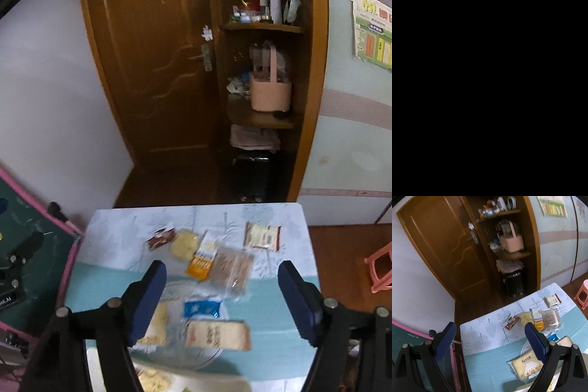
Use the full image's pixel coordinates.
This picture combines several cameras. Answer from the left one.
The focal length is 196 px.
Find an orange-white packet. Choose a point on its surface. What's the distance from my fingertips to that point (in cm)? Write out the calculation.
Where the fingertips would meet: at (223, 265), depth ≈ 12.9 cm
Orange-white packet: at (204, 258), depth ≈ 43.1 cm
Forward = object depth − fingertip depth = 43.1 − 12.9 = 30.2 cm
Right of the fingertips ≈ -4.1 cm
Down from the fingertips ≈ 7.0 cm
Total distance = √(forward² + right² + down²) = √(30.2² + (-4.1)² + 7.0²) = 31.3 cm
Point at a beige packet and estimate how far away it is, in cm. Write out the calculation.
Location: (263, 236)
Opposite edges: (244, 234), (279, 238)
Span in the image = √((279 − 244)² + (238 − 234)²) = 35 px
Physical span ≈ 8.5 cm
Distance = focal length × physical span / span in the image = 196 × 8.5 / 35 = 47.6 cm
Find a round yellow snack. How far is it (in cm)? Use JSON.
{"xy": [183, 244], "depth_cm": 44.3}
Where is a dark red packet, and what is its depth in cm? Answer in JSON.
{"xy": [161, 238], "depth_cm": 47.9}
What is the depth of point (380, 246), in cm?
106.4
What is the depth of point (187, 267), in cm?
43.8
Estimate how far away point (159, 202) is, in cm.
146.9
